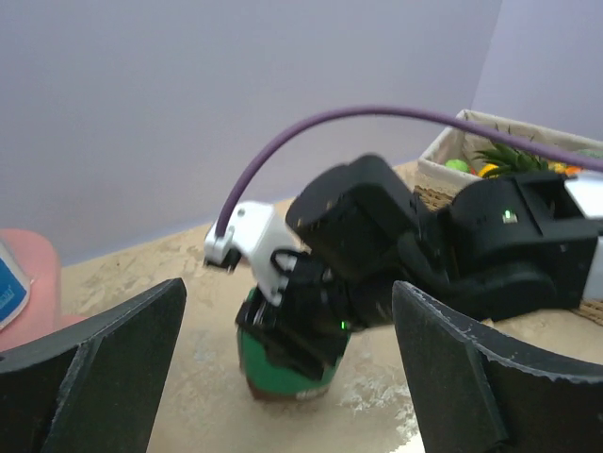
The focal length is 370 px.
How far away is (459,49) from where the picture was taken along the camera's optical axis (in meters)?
0.821

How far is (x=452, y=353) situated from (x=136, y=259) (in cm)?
67.1

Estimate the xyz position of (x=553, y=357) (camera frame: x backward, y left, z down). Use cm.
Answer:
(-7.7, -5.2, 2.7)

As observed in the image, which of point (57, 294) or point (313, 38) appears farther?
point (313, 38)

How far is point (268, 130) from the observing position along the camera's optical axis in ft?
2.325

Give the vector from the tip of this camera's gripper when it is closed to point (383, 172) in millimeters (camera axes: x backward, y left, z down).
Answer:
(-73, -54, -59)

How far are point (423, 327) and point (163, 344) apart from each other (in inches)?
3.43

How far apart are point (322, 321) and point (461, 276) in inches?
4.83

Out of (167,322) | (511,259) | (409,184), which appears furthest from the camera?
(409,184)

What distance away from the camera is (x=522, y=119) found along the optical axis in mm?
845

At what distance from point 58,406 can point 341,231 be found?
170 mm

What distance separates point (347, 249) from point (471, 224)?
0.077 meters

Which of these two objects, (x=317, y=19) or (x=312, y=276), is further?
(x=317, y=19)

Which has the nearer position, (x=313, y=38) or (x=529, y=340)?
(x=529, y=340)

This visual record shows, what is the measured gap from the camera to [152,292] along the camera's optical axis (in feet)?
0.413

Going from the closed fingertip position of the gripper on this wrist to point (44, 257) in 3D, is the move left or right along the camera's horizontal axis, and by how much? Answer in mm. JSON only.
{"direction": "left", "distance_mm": 275}

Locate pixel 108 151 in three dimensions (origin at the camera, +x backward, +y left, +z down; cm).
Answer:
(-59.0, 32.2, -12.6)

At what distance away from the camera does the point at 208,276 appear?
633 millimetres

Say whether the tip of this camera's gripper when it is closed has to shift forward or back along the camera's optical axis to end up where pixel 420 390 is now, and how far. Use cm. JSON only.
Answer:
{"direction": "back", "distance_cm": 3.5}

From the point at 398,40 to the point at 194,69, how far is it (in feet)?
1.349

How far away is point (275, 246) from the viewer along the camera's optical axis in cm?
30.7

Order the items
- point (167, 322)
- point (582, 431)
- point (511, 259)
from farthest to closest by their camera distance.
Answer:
1. point (511, 259)
2. point (167, 322)
3. point (582, 431)

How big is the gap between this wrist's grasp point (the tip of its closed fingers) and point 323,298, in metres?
0.147

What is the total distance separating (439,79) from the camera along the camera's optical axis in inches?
33.23

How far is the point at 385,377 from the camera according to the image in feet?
1.630

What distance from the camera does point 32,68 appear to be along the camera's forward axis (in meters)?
0.485

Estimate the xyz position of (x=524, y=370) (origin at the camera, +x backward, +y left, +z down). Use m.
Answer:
(-0.065, -0.039, 0.025)
